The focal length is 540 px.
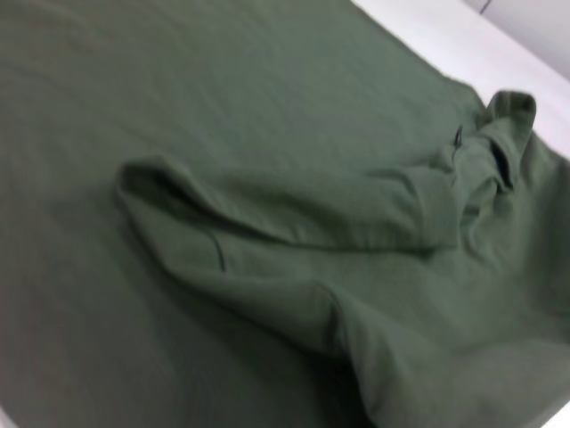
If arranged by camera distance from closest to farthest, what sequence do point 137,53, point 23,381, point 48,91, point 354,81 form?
point 23,381, point 48,91, point 137,53, point 354,81

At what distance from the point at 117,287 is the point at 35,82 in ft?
0.437

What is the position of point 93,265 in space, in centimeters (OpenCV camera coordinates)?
(-8.1, 2.1, 23.8)

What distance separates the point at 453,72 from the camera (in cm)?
60.0

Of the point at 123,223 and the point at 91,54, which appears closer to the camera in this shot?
the point at 123,223

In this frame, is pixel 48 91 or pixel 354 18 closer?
pixel 48 91

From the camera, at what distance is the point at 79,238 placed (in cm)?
24.3

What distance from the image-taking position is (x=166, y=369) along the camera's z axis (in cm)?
22.3

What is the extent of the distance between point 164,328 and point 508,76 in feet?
1.964

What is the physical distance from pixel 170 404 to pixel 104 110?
6.64 inches

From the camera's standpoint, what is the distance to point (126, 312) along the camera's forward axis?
0.231 m

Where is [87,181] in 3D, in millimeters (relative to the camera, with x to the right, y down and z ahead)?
(-93, -18, 265)

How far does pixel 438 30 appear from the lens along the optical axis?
679 millimetres

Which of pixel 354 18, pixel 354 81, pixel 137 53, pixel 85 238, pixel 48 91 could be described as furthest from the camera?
pixel 354 18

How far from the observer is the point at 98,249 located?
24.4 centimetres

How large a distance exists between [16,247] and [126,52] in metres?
0.171

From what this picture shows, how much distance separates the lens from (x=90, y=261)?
9.37 inches

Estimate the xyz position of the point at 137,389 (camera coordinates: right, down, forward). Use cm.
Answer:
(-5.5, 6.6, 21.2)

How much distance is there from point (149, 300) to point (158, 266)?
19mm

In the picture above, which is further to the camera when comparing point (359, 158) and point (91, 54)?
point (359, 158)

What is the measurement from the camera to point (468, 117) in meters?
0.504

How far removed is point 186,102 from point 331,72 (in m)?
0.163

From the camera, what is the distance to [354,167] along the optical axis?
0.374m
